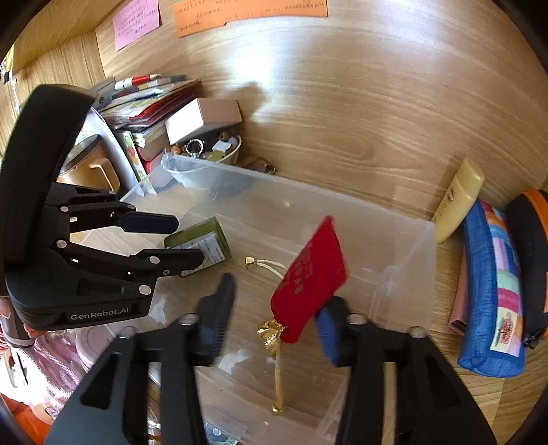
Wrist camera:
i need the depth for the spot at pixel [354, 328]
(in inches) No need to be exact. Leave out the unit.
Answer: 3
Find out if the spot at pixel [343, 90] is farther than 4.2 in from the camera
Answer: Yes
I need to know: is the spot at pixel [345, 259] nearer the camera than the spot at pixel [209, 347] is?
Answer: No
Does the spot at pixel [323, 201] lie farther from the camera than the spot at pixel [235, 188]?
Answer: No
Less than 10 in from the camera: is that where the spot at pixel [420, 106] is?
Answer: Yes
